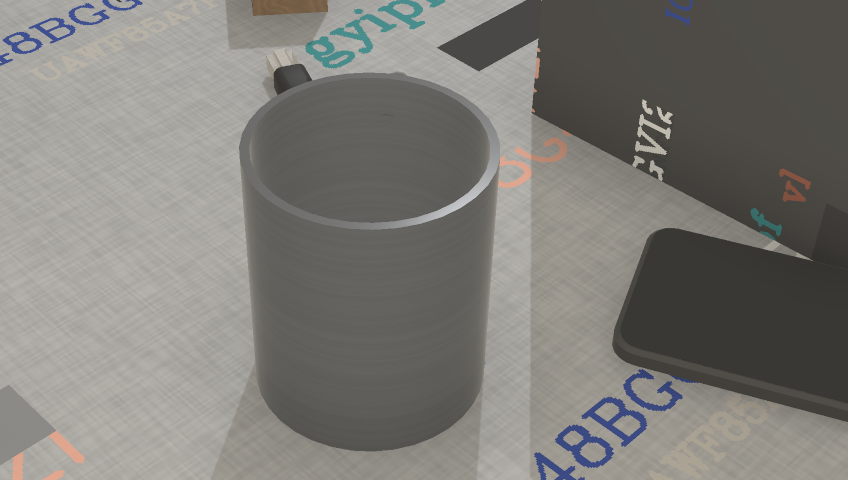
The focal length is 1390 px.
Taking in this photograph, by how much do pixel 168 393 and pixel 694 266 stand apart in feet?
0.63

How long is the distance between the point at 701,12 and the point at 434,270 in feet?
0.54

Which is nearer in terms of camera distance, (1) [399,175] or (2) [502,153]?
(1) [399,175]

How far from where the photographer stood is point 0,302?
49.5 cm

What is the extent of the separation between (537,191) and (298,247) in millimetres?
175

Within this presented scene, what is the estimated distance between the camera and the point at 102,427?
1.482ft

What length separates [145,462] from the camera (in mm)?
441

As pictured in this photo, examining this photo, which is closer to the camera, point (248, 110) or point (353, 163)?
point (353, 163)

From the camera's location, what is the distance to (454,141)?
0.45m

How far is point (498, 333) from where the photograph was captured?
48.9 centimetres

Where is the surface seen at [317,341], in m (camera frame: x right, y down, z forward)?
(-0.032, 0.031, 0.419)

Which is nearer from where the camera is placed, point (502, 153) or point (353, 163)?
point (353, 163)

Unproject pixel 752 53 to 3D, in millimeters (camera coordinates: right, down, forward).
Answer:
(117, -66, 495)

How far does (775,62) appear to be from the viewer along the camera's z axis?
0.49m

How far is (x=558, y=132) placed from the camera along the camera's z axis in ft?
1.91

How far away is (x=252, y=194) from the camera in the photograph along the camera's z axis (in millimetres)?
402

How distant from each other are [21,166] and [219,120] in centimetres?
8.2
